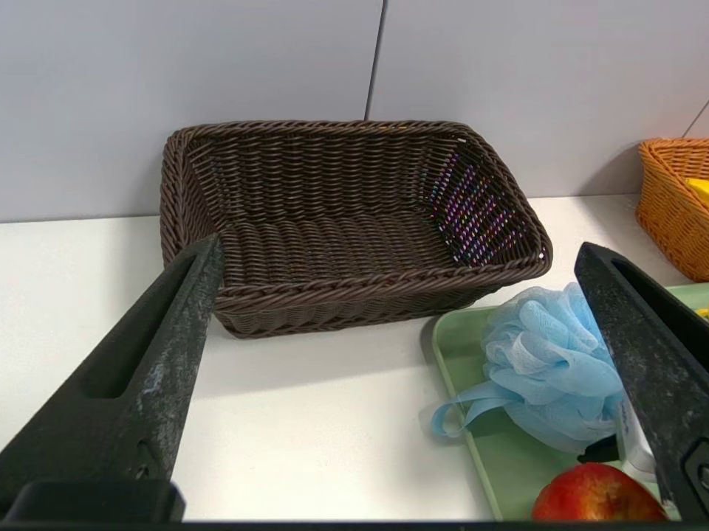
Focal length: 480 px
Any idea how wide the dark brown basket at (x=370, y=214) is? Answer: approx. 0.188 m
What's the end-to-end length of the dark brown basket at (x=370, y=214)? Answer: approx. 0.295 m
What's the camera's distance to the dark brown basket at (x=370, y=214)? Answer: approx. 0.508 m
